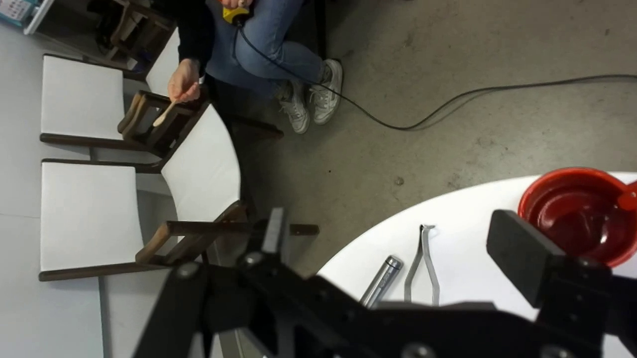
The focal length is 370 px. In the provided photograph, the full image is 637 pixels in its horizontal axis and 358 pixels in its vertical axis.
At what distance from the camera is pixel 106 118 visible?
68.14 inches

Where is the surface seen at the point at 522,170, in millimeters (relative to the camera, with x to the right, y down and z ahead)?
(627, -26, 1117)

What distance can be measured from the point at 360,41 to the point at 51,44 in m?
1.647

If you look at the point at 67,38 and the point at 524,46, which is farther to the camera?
the point at 67,38

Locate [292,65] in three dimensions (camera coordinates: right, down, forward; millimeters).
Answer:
(-99, -450, 1448)

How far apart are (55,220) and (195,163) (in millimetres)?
518

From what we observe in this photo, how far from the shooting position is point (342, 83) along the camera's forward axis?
164.7cm

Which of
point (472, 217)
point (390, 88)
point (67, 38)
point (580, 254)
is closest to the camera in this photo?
point (580, 254)

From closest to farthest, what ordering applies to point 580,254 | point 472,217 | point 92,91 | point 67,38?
point 580,254 → point 472,217 → point 92,91 → point 67,38

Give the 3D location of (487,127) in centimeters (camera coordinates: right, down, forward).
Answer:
(56.4, -17.3, 121.4)

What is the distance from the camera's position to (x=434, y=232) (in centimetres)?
48.4

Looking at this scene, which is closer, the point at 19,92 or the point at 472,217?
the point at 472,217

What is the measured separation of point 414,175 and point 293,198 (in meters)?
0.581

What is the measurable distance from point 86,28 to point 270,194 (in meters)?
1.568

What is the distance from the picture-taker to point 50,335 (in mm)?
1159

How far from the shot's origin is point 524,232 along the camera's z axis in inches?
5.38

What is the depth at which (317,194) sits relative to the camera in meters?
1.594

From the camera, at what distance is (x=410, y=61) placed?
4.765 feet

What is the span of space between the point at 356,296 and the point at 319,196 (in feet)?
3.488

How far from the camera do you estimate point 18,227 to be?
1.279 m

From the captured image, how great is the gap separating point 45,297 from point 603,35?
193.4 centimetres

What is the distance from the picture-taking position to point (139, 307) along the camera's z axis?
1.445m

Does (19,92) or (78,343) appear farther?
(19,92)
